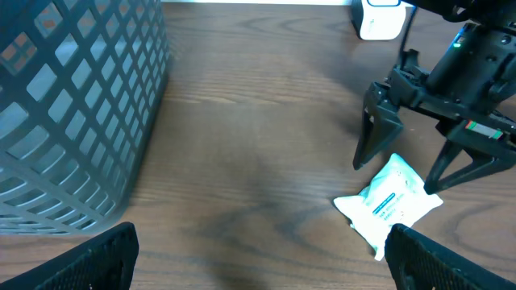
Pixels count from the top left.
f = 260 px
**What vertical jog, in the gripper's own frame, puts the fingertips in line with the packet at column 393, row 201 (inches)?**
down 5.3 in

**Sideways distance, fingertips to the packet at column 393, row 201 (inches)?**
right 6.6 in

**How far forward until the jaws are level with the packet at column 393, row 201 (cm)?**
roughly 19.3 cm

